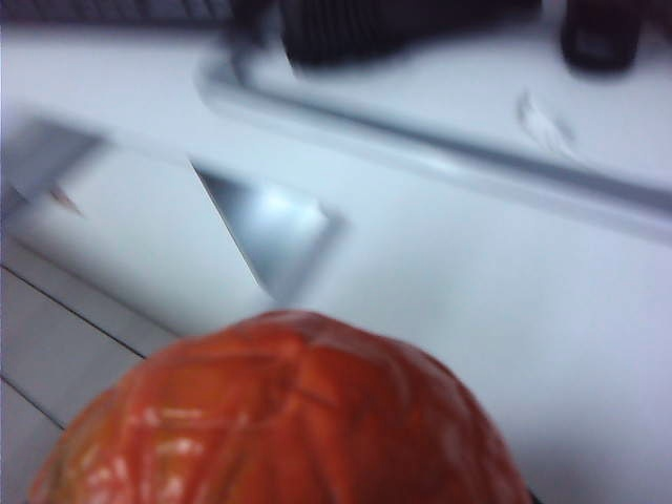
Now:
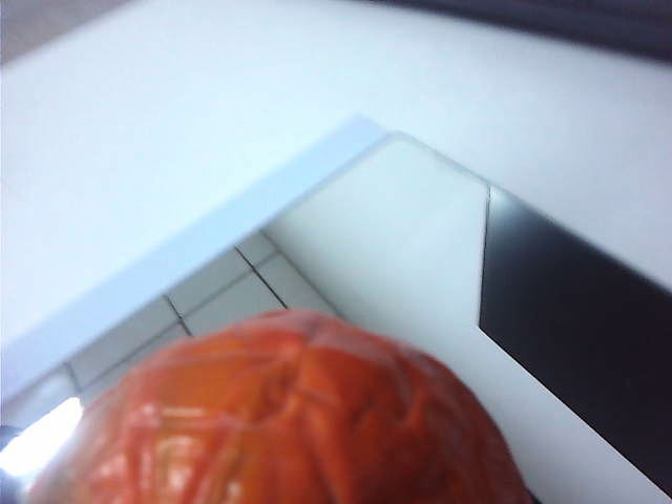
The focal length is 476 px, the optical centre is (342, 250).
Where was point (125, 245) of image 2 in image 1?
out of view
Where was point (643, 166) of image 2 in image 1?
[199, 116]
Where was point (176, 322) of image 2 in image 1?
out of view
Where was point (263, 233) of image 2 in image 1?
out of view
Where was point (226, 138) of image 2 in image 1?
out of view
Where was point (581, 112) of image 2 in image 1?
[178, 97]
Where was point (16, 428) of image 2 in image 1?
out of view
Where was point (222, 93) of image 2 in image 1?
out of view
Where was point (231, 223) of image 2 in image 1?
out of view
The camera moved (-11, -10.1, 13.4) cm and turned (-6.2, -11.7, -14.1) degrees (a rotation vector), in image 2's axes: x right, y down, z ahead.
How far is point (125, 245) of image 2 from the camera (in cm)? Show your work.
Match in image 1: out of view, so can't triangulate
Depth by eye ≈ 19.9 cm
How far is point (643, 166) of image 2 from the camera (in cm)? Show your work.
Match in image 1: (199, 116)
Lens distortion: small
Without the rotation = (199, 116) rotated by (6.2, 11.7, 14.1) degrees = (339, 45)
Parallax in x = 339 - 643 = -304 px
Pixels from centre = 339 - 342 = -3 px
Depth = (focal length · move right - pixels from centre · move ahead) / parallax = (476 · (-11) - (-3) · 13.4) / (-304) = (-5236 - (-40.2)) / (-304) = -5195.8 / (-304) = 17.1 cm
